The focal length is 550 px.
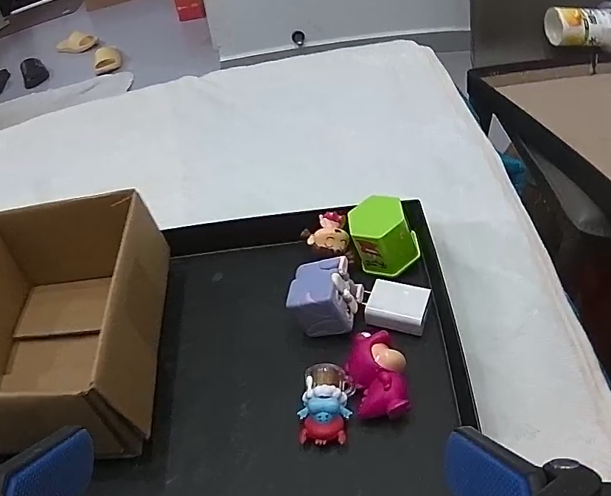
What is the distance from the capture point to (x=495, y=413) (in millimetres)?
349

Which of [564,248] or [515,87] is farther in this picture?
[515,87]

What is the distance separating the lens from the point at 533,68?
0.709 meters

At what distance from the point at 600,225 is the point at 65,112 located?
74.3 cm

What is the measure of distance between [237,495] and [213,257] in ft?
0.744

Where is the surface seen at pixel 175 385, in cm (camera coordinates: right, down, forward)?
(-9.9, 10.5, 40.3)

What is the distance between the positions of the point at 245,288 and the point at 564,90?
542mm

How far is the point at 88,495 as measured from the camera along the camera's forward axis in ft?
1.114

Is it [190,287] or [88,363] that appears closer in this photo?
[88,363]

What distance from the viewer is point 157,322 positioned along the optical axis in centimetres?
40.5

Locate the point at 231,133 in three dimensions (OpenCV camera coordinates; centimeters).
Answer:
(-8.8, -14.0, 65.3)

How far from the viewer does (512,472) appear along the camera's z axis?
3.67 inches

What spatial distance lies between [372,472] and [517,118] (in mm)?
453

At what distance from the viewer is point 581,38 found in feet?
2.360

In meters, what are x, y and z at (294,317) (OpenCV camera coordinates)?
(-0.009, 0.056, 0.439)

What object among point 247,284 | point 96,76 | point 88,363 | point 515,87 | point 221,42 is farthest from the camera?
point 96,76

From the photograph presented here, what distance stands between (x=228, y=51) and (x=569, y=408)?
5.314 feet

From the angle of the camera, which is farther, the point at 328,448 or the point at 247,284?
the point at 247,284

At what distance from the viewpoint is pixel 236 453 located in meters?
0.359

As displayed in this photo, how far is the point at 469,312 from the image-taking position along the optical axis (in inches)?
16.26

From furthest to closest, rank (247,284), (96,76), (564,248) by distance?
(96,76), (564,248), (247,284)

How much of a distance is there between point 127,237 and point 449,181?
31.2 cm

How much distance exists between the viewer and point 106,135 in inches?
27.63
